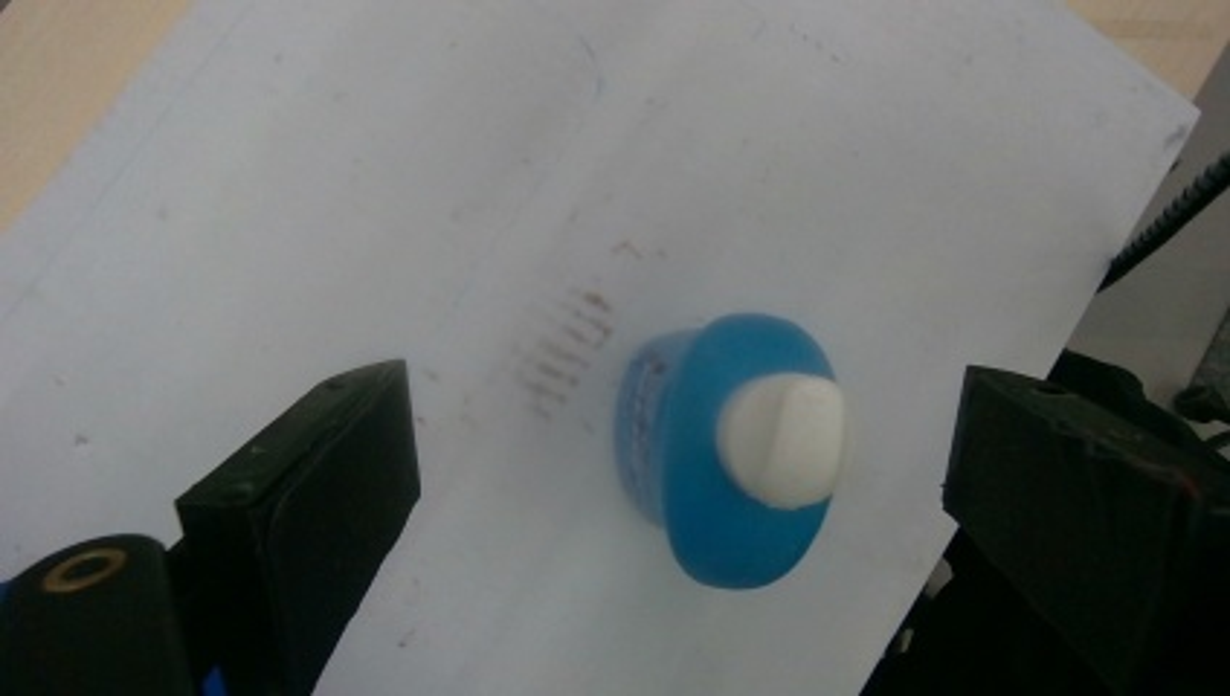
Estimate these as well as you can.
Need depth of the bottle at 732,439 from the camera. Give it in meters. 0.153m
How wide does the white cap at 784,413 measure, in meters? 0.030m
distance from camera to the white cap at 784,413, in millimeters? 143mm
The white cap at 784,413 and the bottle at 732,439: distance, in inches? 0.6in
